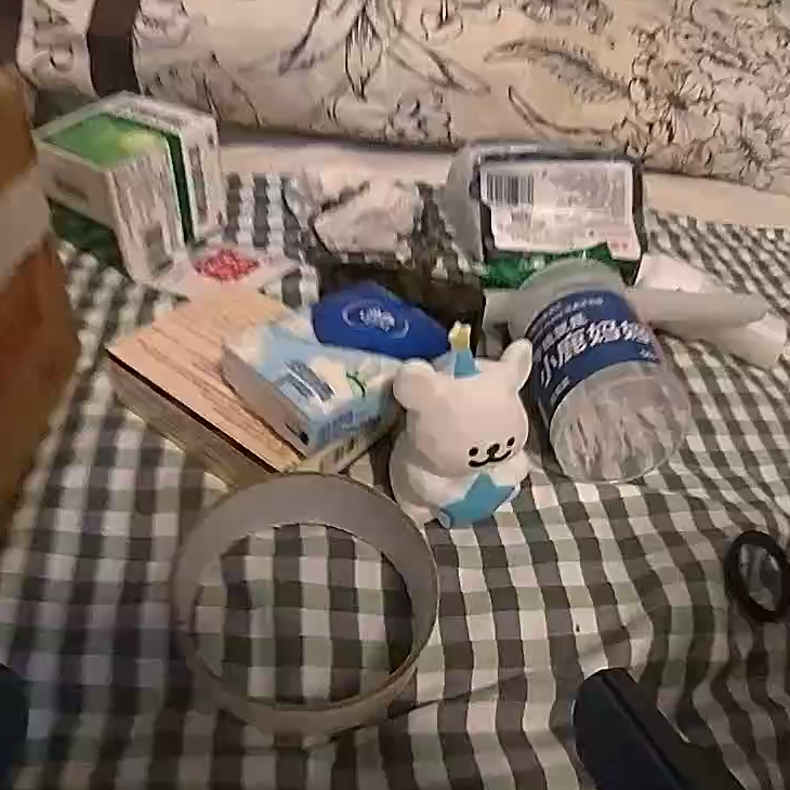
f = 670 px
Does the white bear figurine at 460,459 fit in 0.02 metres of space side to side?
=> No
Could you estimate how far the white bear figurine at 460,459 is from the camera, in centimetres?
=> 21.9 centimetres
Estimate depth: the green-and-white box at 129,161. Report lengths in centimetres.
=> 31.1 centimetres
